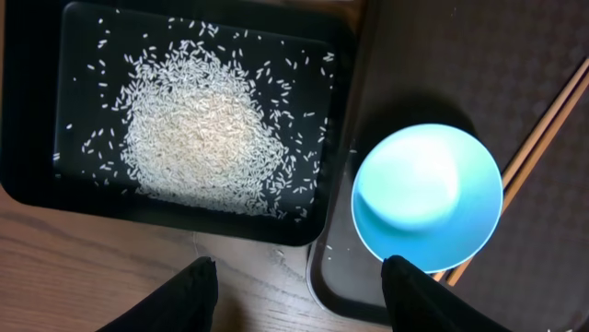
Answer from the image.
The side-to-side move that centers the gripper on the black tray at (38, 175) is 0.233 meters left.
For the fingertips to be even with the black tray at (38, 175), the arm must advance 0.165 meters.
The light-blue bowl at (426, 188) is positioned to the gripper's right.
Looking down the gripper's axis, the fingertips are behind the light-blue bowl at (426, 188) by 0.171 meters.
